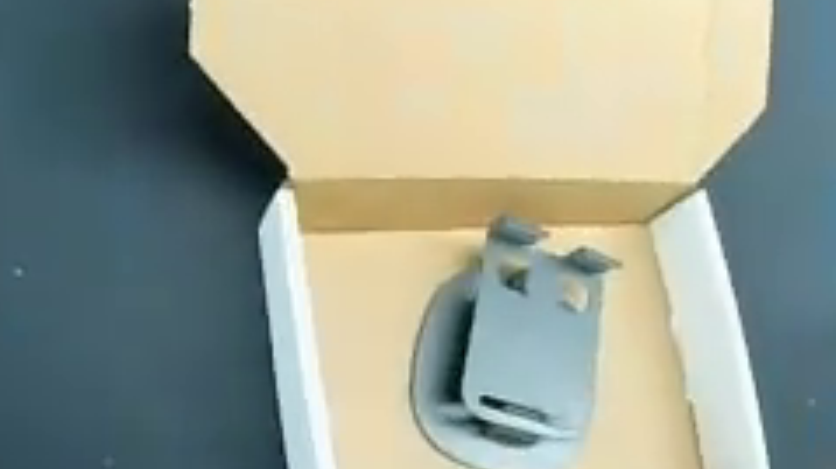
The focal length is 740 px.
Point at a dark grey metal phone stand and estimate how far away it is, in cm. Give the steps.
Pixel: (505, 341)
Edges: (421, 326), (591, 369)
Size in pixels = sqrt((591 - 421)**2 + (369 - 326)**2) = 175 px
Actual size ~ 7.0 cm
Depth = focal length * actual size / size in pixels = 740 * 7.0 / 175 = 29.6 cm
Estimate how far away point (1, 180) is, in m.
0.26
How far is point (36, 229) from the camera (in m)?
0.26
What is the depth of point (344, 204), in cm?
26.8
